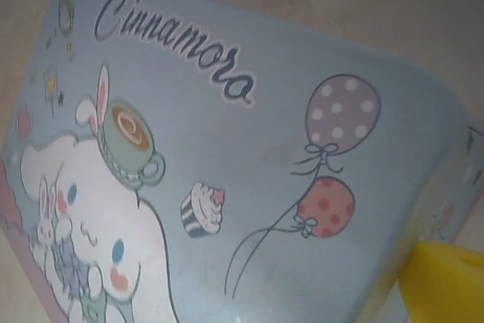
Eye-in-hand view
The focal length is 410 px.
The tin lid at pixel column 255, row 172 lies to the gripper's right.
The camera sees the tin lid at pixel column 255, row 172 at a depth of 10 cm.
